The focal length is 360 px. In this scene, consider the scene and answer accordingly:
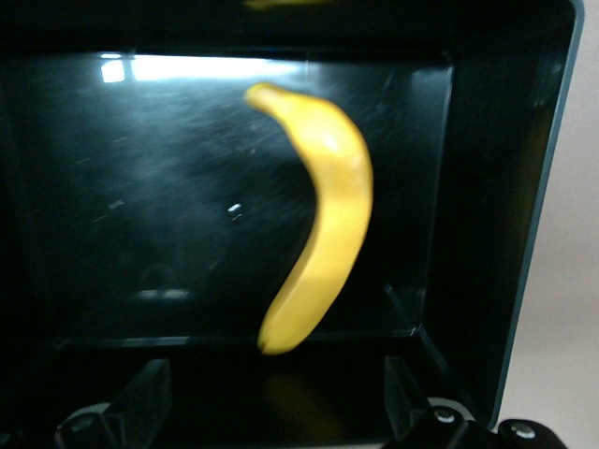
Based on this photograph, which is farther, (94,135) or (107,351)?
(107,351)

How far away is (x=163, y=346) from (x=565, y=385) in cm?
36.3

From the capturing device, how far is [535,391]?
33.4 centimetres

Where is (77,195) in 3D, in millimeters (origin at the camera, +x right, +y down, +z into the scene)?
(-158, -24, 253)

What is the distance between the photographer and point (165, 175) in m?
0.253

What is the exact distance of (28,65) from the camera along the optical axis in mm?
226

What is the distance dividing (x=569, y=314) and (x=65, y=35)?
42.5 cm

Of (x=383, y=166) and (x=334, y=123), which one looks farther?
(x=383, y=166)

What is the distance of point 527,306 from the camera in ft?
1.000

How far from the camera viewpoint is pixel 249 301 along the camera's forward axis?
0.288m

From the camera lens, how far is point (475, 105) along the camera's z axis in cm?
22.2

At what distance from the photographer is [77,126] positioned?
23.9 cm

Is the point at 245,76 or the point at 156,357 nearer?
the point at 245,76

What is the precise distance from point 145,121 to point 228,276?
125mm

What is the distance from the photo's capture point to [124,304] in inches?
11.06

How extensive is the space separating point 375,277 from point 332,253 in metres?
0.068

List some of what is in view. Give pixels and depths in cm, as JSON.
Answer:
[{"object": "banana", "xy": [328, 215], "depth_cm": 23.3}, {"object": "box wall", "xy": [524, 187], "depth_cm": 18.4}]

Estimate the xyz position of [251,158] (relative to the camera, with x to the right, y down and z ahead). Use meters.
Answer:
(-0.036, -0.049, 0.254)
